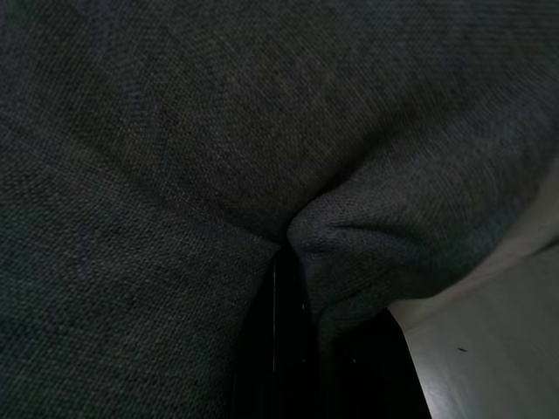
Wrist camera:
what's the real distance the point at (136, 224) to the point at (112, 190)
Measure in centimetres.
The vector from the point at (136, 224) to the point at (112, 190) has a length of 0.8 centimetres.

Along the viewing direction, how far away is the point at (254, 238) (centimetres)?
The depth of the point at (254, 238) is 8.3 centimetres.

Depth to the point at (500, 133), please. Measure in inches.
Seen from the camera, the point at (500, 133) lies at a depth of 2.4 inches.

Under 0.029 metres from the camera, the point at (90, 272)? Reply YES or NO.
NO.

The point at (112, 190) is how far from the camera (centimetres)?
The point at (112, 190) is at a depth of 7.0 centimetres.

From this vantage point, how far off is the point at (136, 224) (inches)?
From the viewpoint of this photo, the point at (136, 224) is 2.8 inches away.

